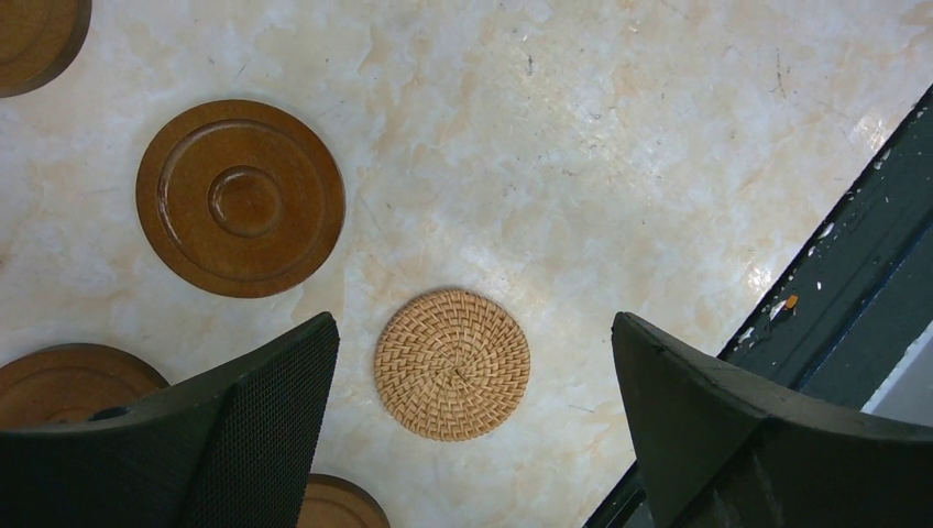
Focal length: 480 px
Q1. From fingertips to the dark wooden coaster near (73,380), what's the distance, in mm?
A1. 256 mm

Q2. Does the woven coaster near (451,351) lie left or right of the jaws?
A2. left

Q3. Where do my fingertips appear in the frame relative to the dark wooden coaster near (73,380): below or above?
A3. above

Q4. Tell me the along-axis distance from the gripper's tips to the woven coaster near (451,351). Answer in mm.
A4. 70 mm

